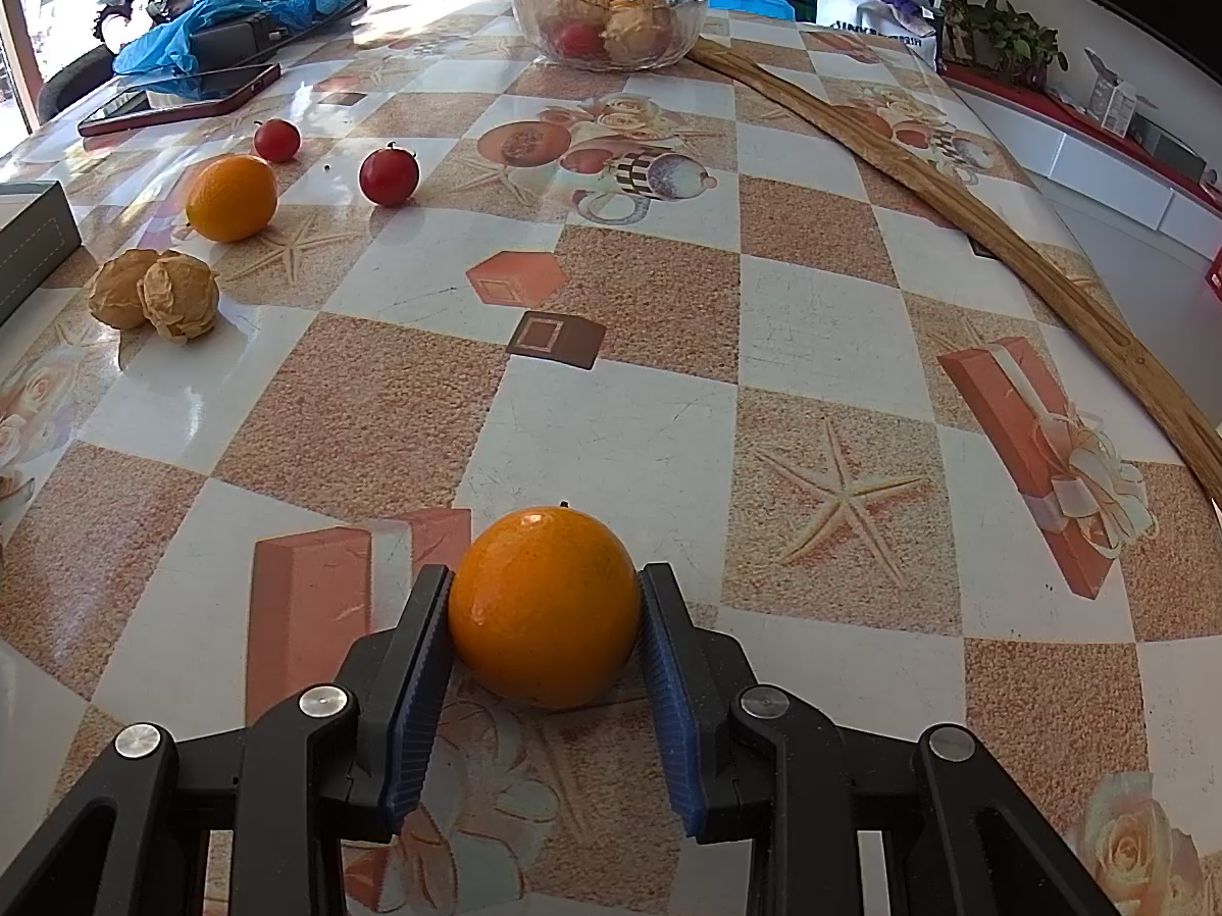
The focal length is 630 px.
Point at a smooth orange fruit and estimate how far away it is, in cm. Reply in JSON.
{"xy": [543, 592], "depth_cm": 9.7}
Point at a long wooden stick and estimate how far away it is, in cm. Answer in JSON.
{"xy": [1025, 260], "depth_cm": 19.7}
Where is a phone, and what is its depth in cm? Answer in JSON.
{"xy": [220, 90], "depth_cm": 34.0}
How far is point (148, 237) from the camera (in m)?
0.224
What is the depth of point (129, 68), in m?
0.401
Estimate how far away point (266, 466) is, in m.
0.148
